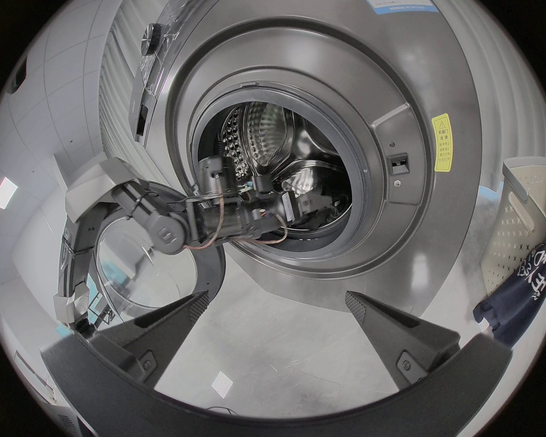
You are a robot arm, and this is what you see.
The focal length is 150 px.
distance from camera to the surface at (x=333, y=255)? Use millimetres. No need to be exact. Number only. 251
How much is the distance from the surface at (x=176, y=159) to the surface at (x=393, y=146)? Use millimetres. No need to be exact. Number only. 380
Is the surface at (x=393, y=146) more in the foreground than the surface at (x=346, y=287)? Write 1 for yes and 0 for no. 1
